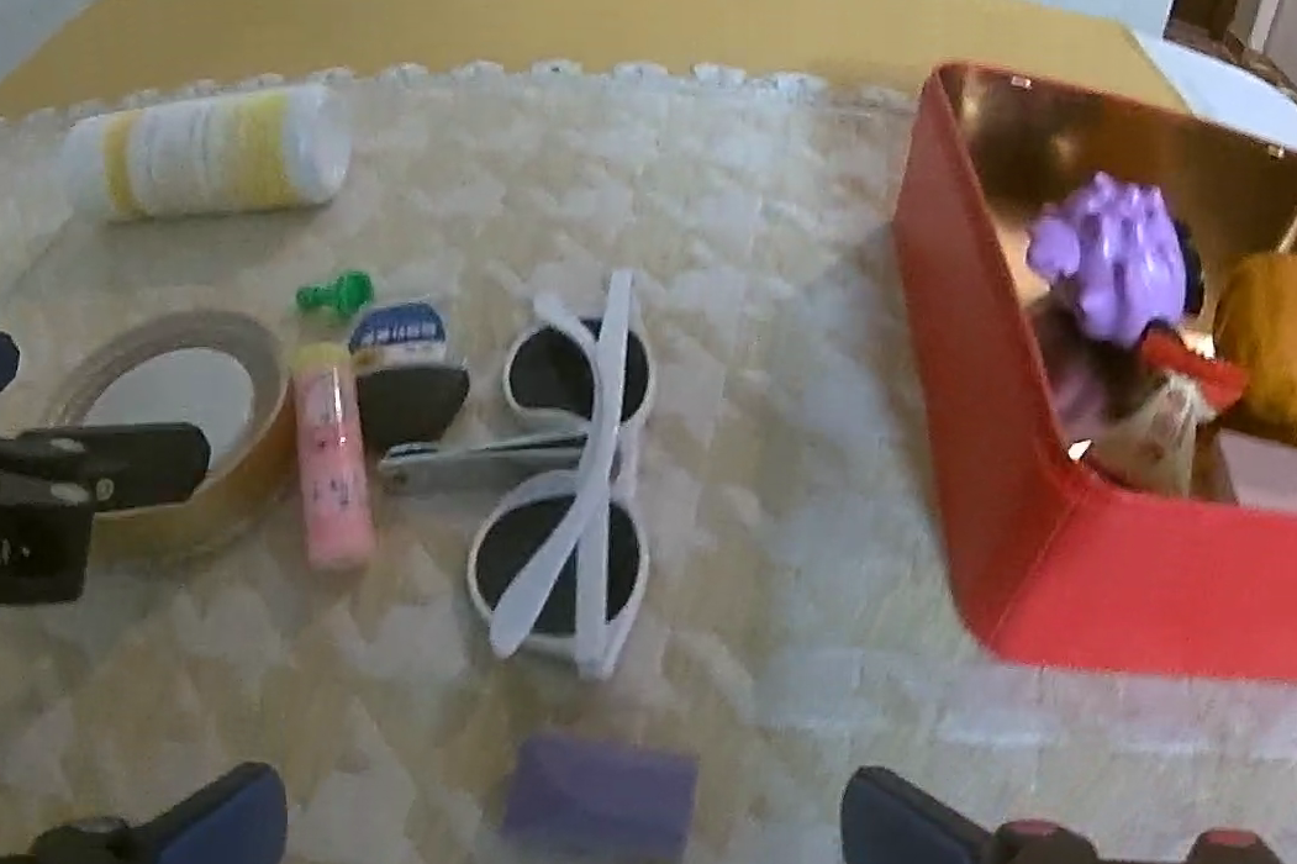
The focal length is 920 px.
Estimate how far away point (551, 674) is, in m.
0.206
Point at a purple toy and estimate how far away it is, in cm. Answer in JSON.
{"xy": [1111, 251], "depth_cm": 21.8}
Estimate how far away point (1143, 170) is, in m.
0.259
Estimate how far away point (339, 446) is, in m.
0.219
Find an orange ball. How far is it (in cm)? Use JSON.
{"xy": [1290, 340], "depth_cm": 19.9}
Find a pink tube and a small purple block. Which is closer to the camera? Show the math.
Pink tube: pixel (333, 473), depth ≈ 21.7 cm
Small purple block: pixel (599, 796), depth ≈ 17.4 cm
Comparison: 17.4 < 21.7
Closer to the camera: small purple block
